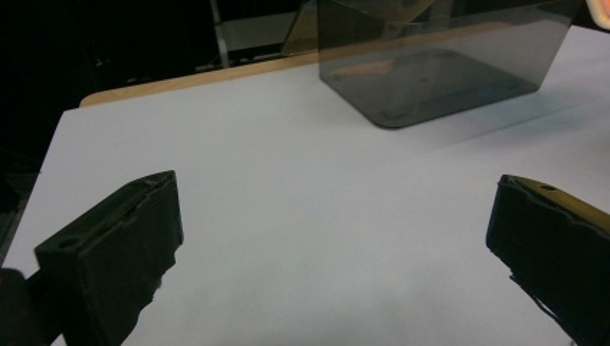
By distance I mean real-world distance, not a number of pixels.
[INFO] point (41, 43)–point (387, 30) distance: 135 cm
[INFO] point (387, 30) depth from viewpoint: 26 cm
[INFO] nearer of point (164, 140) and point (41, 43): point (164, 140)
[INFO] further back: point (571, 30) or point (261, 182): point (571, 30)
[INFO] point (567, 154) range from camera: 27 cm
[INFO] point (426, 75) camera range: 28 cm
